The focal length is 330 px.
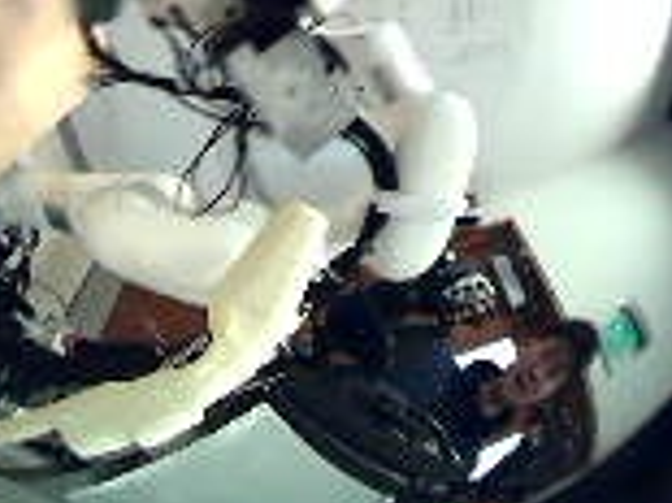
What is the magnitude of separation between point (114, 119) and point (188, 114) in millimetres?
342

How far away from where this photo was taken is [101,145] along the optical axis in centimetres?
126.4

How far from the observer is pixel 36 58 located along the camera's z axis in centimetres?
34.4

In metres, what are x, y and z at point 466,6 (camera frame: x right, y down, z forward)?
(0.504, -0.716, 0.934)

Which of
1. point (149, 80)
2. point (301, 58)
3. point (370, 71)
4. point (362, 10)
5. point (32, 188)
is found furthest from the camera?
point (362, 10)

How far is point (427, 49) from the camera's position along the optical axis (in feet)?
3.404

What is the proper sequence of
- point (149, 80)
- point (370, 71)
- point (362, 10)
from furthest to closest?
point (362, 10), point (370, 71), point (149, 80)

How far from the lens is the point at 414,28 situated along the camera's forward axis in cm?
96.3

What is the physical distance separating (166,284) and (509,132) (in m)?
1.483

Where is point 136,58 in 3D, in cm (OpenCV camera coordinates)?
(-73.7, -62.1, 95.2)

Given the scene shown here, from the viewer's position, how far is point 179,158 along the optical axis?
1.350 meters

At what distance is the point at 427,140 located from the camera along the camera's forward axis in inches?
12.87

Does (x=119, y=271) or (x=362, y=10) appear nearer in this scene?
(x=119, y=271)

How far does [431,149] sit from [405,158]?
26 mm

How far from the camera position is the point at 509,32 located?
1.049 m

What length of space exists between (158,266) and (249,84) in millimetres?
280

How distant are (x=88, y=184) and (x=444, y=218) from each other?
0.426 meters

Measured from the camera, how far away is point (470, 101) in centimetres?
125.3

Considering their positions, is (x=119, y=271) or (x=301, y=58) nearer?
(x=301, y=58)

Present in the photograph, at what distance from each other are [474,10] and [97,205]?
1.218 m

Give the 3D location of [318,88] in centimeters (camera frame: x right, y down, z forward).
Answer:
(-0.6, -7.3, 14.7)

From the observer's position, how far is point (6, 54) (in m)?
0.282
